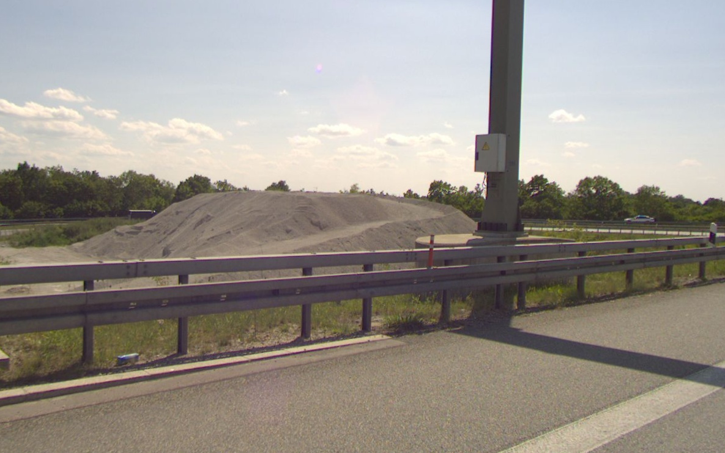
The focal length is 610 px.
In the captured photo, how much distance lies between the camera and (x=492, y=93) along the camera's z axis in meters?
13.0

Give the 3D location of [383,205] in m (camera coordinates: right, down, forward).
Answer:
(2.41, -2.42, 74.67)

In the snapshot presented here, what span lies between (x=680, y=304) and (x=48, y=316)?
106 ft

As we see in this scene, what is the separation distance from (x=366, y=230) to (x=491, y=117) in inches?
1796

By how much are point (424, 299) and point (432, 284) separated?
2.99 meters

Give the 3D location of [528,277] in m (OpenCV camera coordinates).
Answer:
(2.54, 0.75, 10.01)

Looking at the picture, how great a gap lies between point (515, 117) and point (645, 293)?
398 centimetres

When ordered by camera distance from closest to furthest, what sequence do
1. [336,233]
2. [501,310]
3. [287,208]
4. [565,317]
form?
[565,317]
[501,310]
[336,233]
[287,208]

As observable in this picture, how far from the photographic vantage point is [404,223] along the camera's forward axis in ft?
205

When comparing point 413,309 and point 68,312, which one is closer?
point 413,309

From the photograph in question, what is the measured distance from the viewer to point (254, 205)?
6911 cm

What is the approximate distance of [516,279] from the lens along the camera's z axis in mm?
9812

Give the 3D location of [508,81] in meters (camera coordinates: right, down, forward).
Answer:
(2.90, -2.83, 12.78)

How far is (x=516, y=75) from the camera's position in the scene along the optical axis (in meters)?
12.9

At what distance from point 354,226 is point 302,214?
566cm

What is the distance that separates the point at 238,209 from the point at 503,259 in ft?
205

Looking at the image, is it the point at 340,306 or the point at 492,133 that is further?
the point at 492,133

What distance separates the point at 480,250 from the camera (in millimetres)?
9538

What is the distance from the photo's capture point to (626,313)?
9518 millimetres

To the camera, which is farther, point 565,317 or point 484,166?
point 484,166

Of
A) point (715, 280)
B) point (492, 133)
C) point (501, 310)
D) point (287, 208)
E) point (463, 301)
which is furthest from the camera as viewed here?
point (287, 208)

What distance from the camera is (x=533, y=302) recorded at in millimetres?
10675

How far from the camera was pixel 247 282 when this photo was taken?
6270 mm
